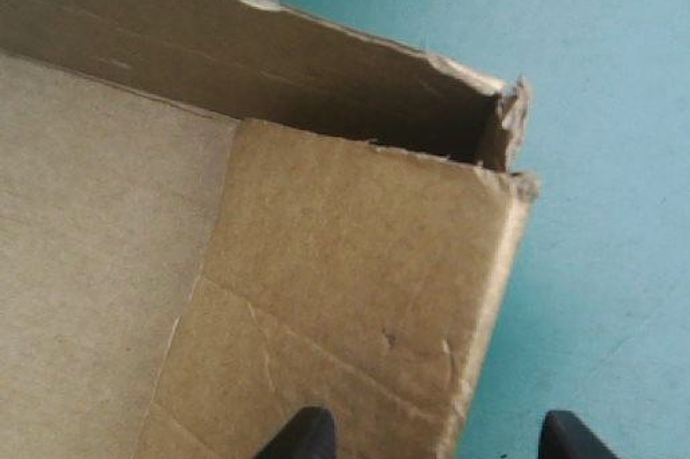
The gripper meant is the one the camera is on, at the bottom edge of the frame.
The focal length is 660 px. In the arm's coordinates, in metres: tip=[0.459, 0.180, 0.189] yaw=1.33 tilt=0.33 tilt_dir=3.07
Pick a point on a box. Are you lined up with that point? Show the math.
Box: pixel (324, 226)
Going straight down, the gripper lands at: (435, 457)
Offset right in the image ≈ -0.029 m
Offset up in the image ≈ 0.043 m
Image right, in the arm's axes = (cos(yaw), sin(yaw)) = (cos(1.33), sin(1.33)) = (0.238, 0.971)
Image up, in the arm's axes = (-sin(yaw), cos(yaw)) = (-0.971, 0.238)
Move = offset right * image right + offset up * image up = -0.029 * (0.238, 0.971) + 0.043 * (-0.971, 0.238) = (-0.049, -0.018) m
Goal = tip + move = (0.459, 0.180) + (-0.049, -0.018) = (0.410, 0.162) m
Length of the move = sqrt((-0.049)^2 + (-0.018)^2) = 0.052 m
Lined up (within 0.02 m)? 0.052 >= 0.02, so no
